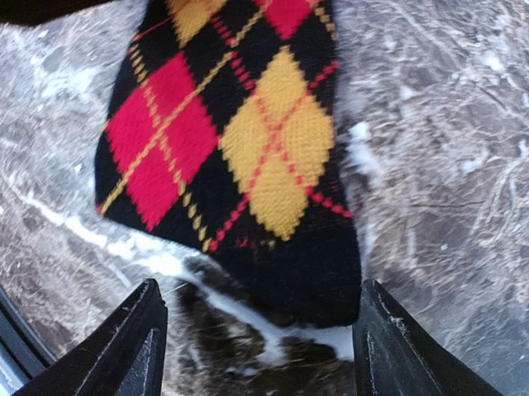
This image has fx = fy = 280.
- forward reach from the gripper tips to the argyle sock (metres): 0.032
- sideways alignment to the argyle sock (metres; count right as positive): -0.014
